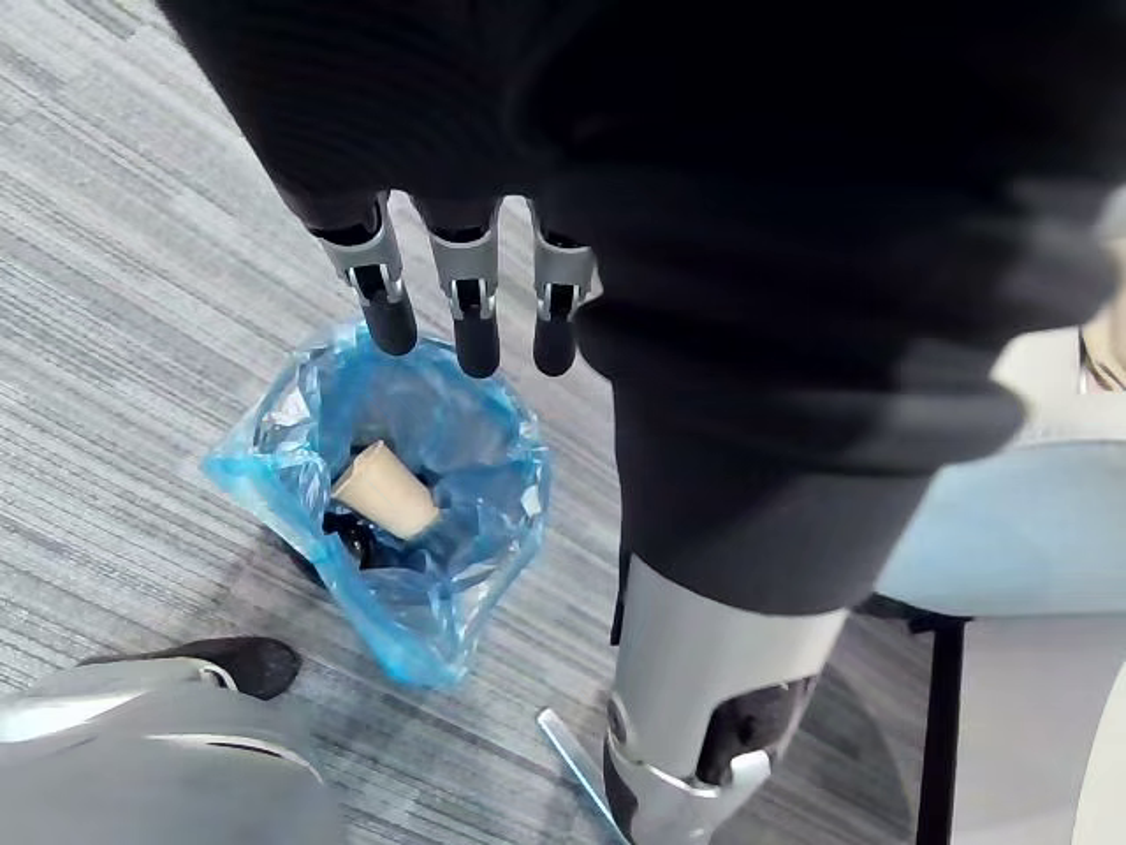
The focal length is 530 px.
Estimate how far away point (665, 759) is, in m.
0.087
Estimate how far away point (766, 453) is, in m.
0.058
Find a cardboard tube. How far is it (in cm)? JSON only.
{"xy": [393, 492], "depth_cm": 51.5}
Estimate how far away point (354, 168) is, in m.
0.077
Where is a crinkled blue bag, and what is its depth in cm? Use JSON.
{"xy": [467, 606], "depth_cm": 48.3}
